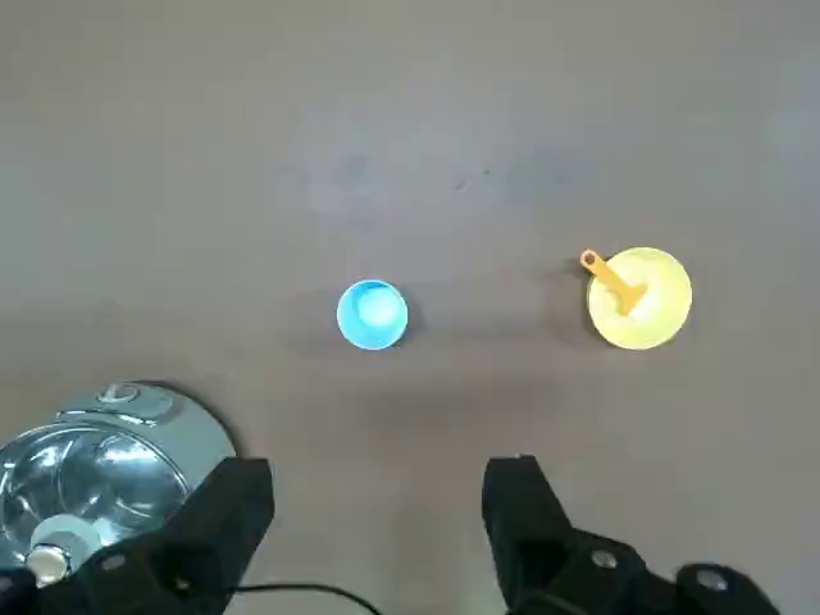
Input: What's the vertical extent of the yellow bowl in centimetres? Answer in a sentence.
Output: The yellow bowl rises 4.0 cm from the table.
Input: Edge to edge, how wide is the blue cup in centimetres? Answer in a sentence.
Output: The span of the blue cup from edge to edge is 8.0 cm.
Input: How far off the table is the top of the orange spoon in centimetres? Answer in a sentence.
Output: Measured up from the table, the highest point of the orange spoon is at 5.0 cm.
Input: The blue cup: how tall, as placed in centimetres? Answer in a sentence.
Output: In this pose, the height of the blue cup is 5.0 cm.
